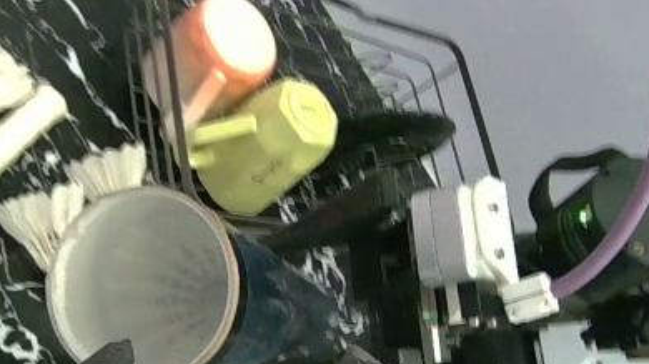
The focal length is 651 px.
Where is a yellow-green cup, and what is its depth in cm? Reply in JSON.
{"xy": [264, 140], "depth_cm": 51.5}
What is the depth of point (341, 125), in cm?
60.5
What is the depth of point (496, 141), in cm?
82.8
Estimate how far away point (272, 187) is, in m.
0.550
